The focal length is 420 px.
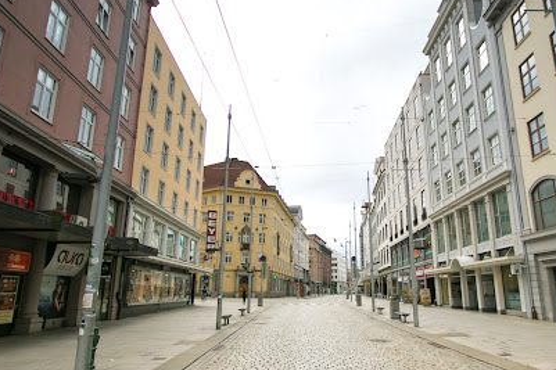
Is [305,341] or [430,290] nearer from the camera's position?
[305,341]

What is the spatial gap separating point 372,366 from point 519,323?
13.9 m

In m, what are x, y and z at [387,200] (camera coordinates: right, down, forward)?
(16.01, 2.20, 59.04)

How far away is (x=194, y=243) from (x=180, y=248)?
3976 millimetres

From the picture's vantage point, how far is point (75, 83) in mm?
19351

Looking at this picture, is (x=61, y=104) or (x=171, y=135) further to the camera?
(x=171, y=135)

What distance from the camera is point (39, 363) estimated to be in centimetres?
1062

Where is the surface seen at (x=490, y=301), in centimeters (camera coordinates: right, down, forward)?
(1445, 791, 2705)

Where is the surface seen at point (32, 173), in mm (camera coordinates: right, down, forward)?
(-9252, -440, 17242)

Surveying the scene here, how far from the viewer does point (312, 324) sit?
2081 centimetres

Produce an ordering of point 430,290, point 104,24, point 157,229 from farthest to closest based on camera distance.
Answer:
point 430,290 > point 157,229 > point 104,24

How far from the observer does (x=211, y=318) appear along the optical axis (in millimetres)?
25235

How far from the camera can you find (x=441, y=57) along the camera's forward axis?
111 feet

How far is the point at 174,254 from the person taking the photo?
107 feet

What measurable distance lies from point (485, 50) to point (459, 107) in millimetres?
4879

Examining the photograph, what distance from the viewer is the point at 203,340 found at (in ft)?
49.5

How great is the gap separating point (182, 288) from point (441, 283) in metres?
22.4

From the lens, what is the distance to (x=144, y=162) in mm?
26898

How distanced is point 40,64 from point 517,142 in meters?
23.7

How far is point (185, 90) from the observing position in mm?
34400

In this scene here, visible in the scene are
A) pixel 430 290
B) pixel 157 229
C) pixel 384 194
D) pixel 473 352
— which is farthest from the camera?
pixel 384 194

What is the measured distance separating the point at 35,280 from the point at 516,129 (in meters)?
24.9
